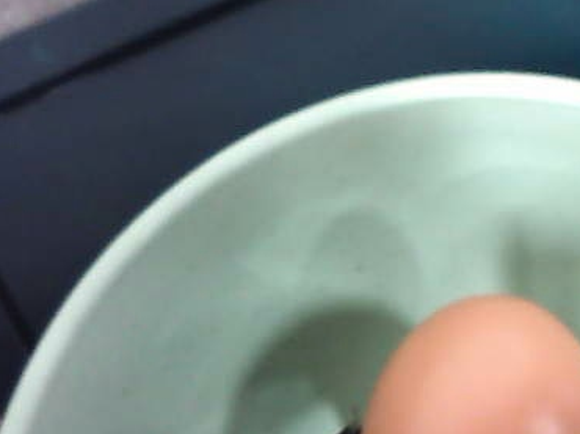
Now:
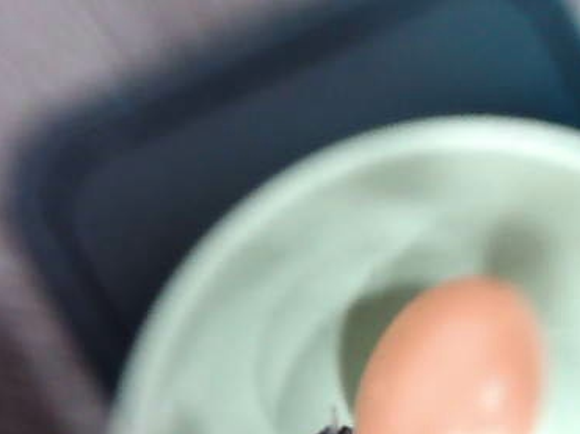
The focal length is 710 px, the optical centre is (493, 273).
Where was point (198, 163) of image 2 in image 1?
[130, 119]
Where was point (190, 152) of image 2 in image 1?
[119, 105]
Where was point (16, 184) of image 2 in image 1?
out of view
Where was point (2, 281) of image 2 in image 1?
out of view
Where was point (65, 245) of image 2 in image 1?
out of view
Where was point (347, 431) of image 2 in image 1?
on the gripper
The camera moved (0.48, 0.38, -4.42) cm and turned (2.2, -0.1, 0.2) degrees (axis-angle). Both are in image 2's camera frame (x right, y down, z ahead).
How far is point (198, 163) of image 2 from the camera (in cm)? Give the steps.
In image 1: (130, 119)
Lens distortion: small
Corrected for the turn = (130, 119) rotated by (-2.2, 0.1, -0.2) degrees = (134, 149)
Shift in x = 134 − 198 = -64 px
Pixels from centre = 134 − 493 = -359 px
Depth = (focal length × move right − pixels from centre × move ahead) ÷ shift = (710 × 0.48 − (-359) × (-4.42)) ÷ (-64) = (340.8 − 1586.78) ÷ (-64) = -1245.98 ÷ (-64) = 19.5 cm
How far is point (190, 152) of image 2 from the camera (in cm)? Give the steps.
In image 1: (119, 105)
Lens distortion: small
Corrected for the turn = (119, 105) rotated by (-2.2, 0.1, -0.2) degrees = (123, 135)
Shift in x = 123 − 190 = -67 px
Pixels from centre = 123 − 493 = -370 px
Depth = (focal length × move right − pixels from centre × move ahead) ÷ shift = (710 × 0.48 − (-370) × (-4.42)) ÷ (-67) = (340.8 − 1635.4) ÷ (-67) = -1294.6 ÷ (-67) = 19.3 cm
